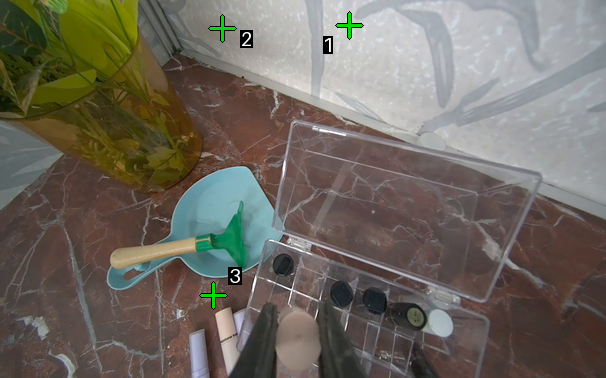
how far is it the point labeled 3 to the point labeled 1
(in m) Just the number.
0.384

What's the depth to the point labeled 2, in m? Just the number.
0.421

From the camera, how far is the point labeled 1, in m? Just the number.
0.297

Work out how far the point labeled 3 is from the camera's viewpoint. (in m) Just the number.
0.270

